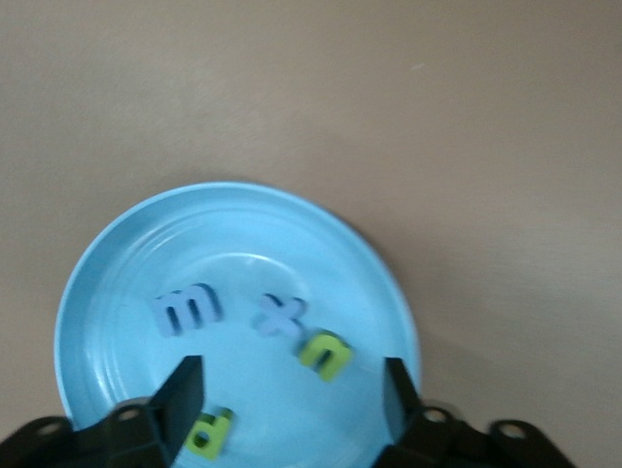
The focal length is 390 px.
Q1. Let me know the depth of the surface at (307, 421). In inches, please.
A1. The depth is 8.8 inches.

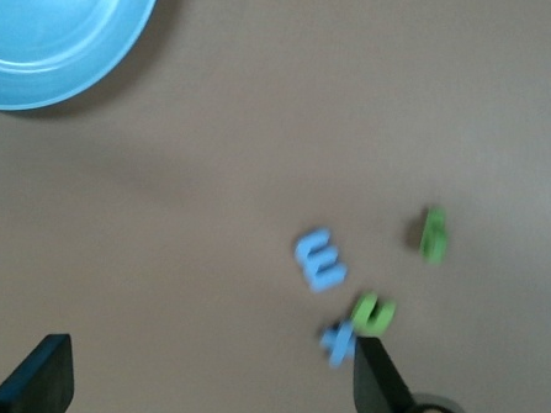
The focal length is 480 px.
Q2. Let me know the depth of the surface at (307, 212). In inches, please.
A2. The depth is 12.6 inches.

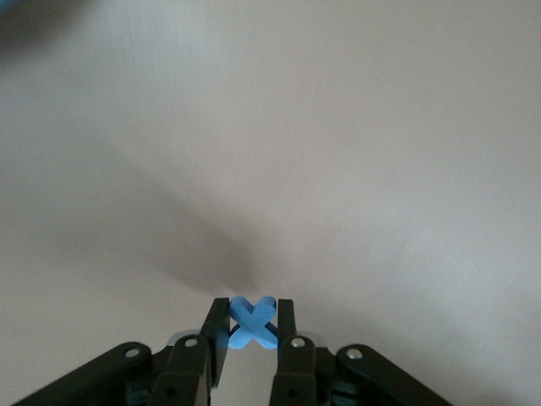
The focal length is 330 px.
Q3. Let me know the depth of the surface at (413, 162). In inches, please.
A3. The depth is 7.3 inches.

